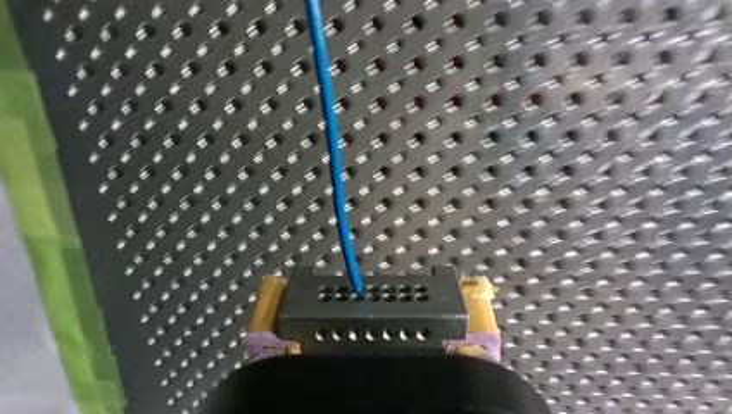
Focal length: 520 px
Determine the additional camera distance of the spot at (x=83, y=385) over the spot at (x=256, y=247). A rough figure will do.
By about 7 centimetres.
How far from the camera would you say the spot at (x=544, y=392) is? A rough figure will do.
Around 36 centimetres.
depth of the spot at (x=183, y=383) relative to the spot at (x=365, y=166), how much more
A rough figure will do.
Around 9 centimetres, I think.
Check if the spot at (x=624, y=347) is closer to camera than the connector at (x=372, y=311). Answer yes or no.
no
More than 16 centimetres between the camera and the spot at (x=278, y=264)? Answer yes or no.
yes
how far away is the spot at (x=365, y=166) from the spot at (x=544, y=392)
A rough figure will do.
Looks like 20 centimetres.
